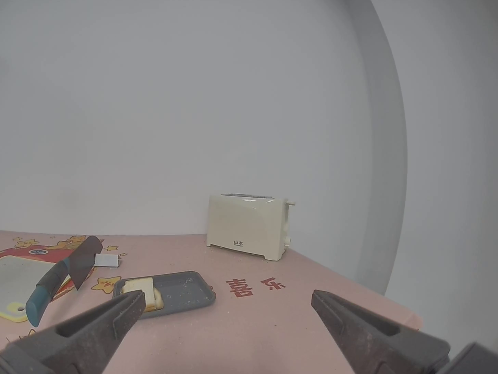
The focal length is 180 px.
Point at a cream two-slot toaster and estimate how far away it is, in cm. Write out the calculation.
Pixel: (246, 223)
Opposite edges: (245, 252), (253, 195)
Apparent span = sqrt((253 - 245)**2 + (252 - 195)**2) = 58 px
Actual span ~ 15.3 cm
Depth = focal length * actual span / apparent span = 180 * 15.3 / 58 = 47.5 cm
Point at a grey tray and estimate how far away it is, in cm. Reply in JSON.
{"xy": [185, 291], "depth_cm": 28.7}
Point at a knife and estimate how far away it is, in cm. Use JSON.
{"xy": [80, 262], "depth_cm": 26.5}
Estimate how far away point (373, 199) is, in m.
1.001
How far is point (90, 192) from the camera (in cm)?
51.6
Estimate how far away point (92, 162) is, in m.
0.507
